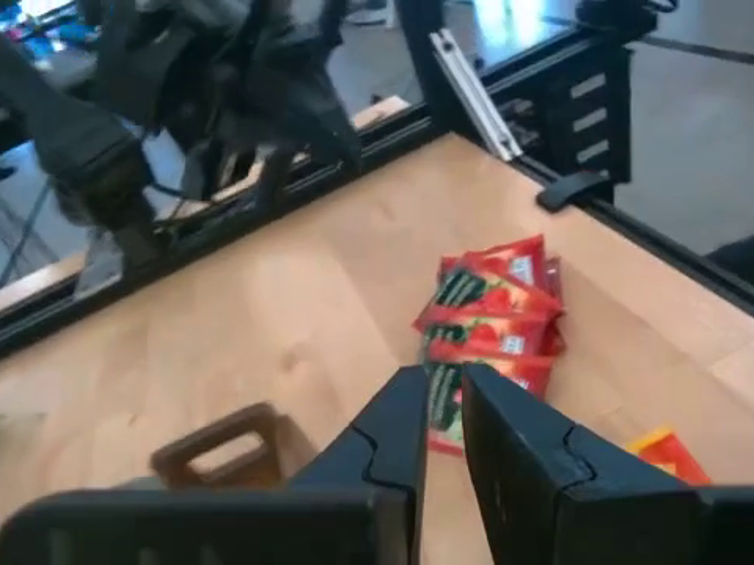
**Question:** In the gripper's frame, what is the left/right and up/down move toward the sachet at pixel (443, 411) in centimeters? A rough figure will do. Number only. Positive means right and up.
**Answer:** 2, -12

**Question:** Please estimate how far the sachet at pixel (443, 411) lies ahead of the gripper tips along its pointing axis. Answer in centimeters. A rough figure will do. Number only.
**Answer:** 16

